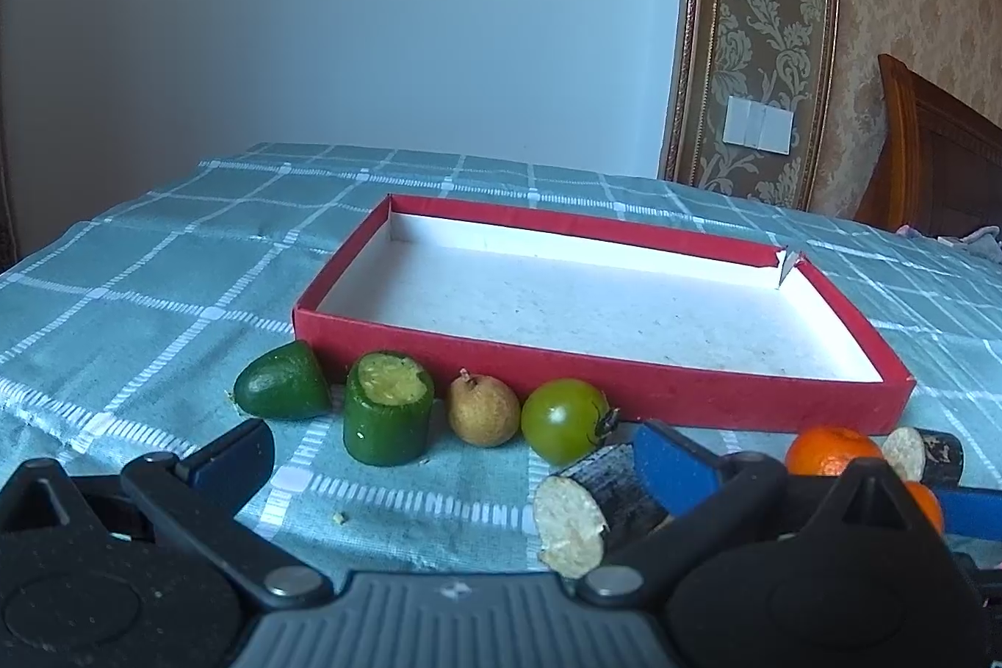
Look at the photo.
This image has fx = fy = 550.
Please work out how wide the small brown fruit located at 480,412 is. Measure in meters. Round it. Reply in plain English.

The real-world width of the small brown fruit located at 480,412 is close to 0.03 meters.

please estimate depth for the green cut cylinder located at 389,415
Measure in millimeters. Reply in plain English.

The estimated depth of the green cut cylinder located at 389,415 from the camera is 187 millimeters.

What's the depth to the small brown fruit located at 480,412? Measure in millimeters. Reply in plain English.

The estimated depth of the small brown fruit located at 480,412 from the camera is 202 millimeters.

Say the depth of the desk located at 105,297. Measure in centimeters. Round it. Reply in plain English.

The desk located at 105,297 lies at roughly 29 centimeters from the camera.

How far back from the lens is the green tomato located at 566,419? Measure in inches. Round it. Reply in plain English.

The green tomato located at 566,419 has a depth from the camera of 7 inches.

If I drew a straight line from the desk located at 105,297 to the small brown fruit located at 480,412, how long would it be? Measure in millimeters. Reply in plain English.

The vector from the desk located at 105,297 to the small brown fruit located at 480,412 has a length of 242 millimeters.

